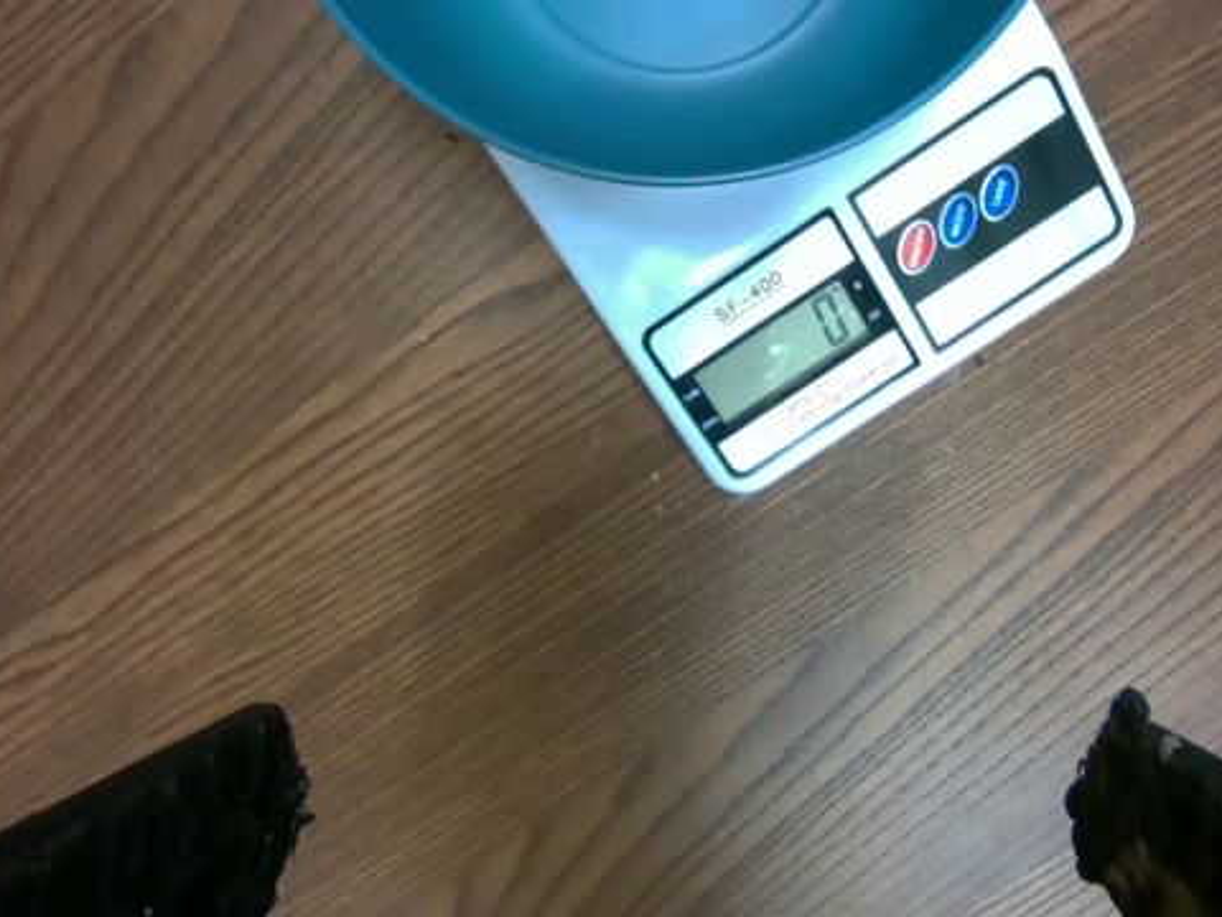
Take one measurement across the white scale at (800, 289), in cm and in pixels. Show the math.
Real size ≈ 15.3 cm
Edge pixels: (612, 331), (1058, 45)
Apparent size = √((1058 - 612)² + (331 - 45)²) = 530 px
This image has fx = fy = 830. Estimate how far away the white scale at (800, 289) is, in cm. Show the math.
Depth = focal length · real size / apparent size = 830 · 15.3 / 530 = 24.0 cm
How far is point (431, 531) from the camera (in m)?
0.279
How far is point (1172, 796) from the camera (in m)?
0.082
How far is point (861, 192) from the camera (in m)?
0.242
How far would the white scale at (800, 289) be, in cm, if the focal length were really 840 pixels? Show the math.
Depth = focal length · real size / apparent size = 840 · 15.3 / 530 = 24.2 cm
